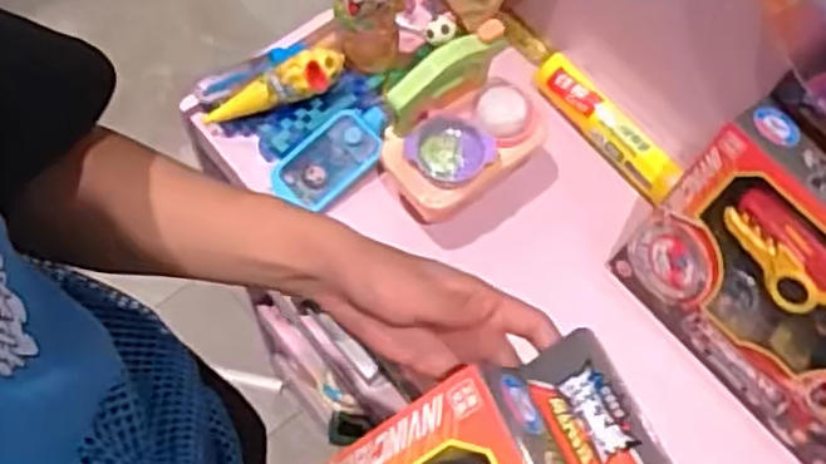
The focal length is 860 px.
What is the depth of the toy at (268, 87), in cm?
80.6
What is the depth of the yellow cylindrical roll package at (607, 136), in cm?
82.2
